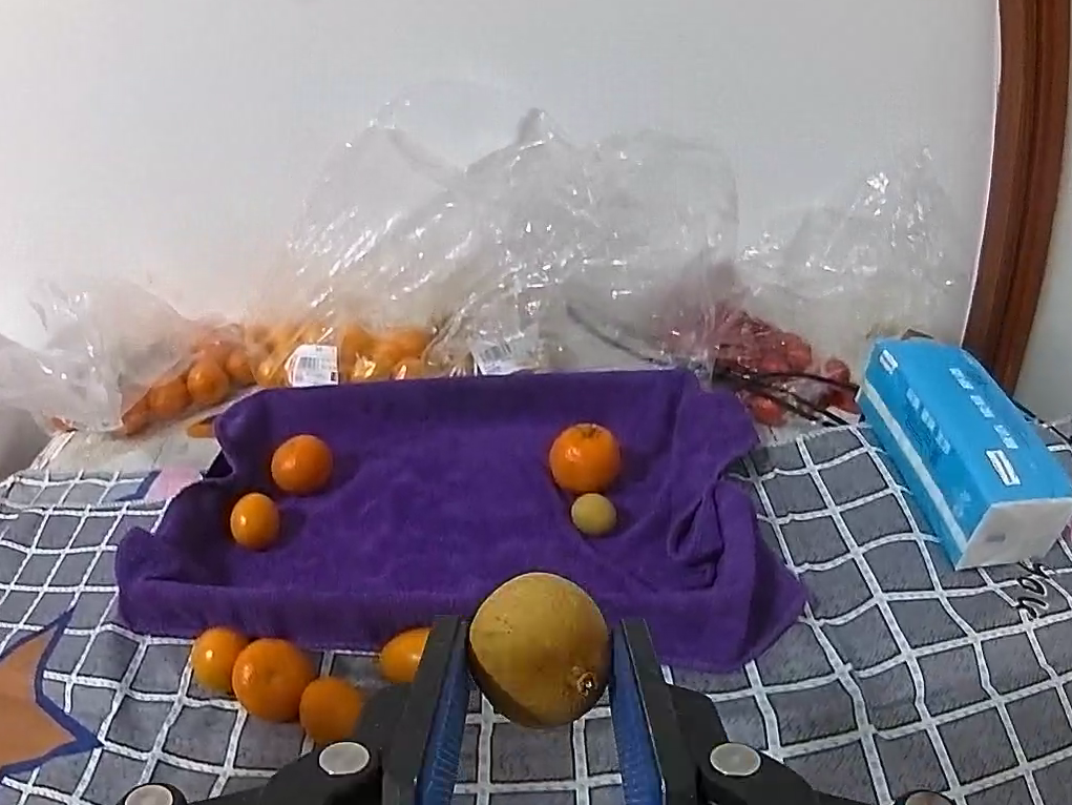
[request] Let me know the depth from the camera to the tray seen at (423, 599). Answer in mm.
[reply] That's 299 millimetres.
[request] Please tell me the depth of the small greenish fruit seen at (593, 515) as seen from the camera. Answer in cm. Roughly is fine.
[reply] That's 36 centimetres.
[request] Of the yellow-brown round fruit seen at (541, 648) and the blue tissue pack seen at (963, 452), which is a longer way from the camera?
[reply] The blue tissue pack is more distant.
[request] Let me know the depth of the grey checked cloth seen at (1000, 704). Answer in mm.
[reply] The camera is 240 millimetres from the grey checked cloth seen at (1000, 704).
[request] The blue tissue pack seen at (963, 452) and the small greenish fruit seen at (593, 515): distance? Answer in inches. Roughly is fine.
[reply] Looks like 8 inches.
